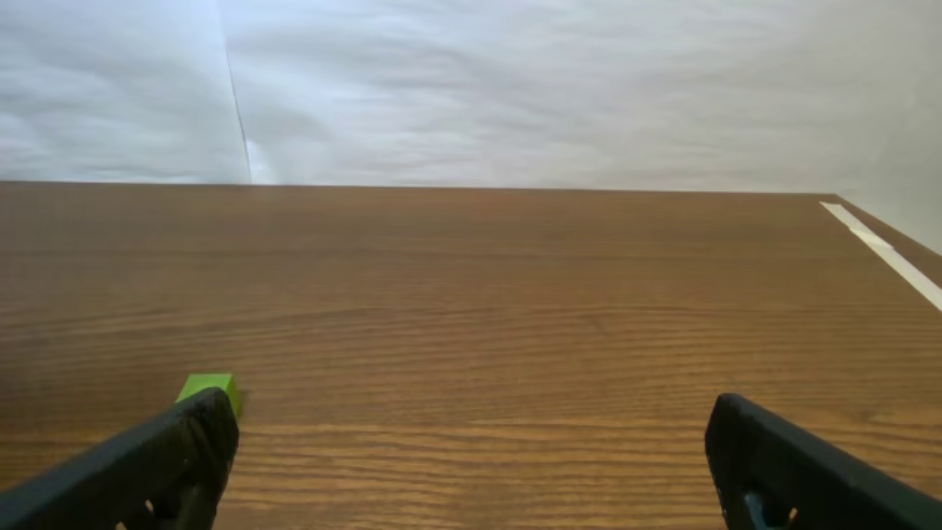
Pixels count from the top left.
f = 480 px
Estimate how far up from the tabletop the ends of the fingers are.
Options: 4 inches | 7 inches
7 inches
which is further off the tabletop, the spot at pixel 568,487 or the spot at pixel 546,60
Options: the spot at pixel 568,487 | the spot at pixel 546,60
the spot at pixel 546,60
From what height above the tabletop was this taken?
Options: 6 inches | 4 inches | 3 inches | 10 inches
10 inches
